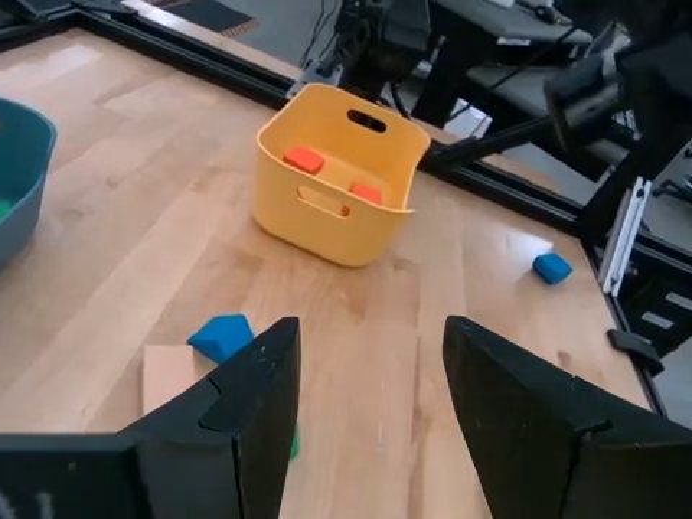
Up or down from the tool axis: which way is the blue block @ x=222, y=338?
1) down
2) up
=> 1)
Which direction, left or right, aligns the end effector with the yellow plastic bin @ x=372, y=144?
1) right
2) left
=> 1)
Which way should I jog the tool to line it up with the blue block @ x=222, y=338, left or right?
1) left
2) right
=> 1)
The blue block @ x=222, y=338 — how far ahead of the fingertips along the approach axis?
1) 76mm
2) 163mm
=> 2)
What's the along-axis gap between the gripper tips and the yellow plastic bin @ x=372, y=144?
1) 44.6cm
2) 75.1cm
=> 1)
